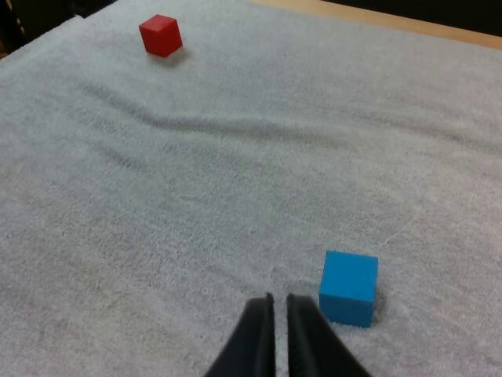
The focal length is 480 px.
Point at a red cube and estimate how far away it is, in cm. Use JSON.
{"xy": [159, 31], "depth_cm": 64.3}
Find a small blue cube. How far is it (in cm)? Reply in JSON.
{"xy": [349, 274], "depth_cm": 36.2}
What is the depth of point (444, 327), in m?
0.357
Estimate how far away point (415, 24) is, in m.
0.660
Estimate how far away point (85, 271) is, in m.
0.426
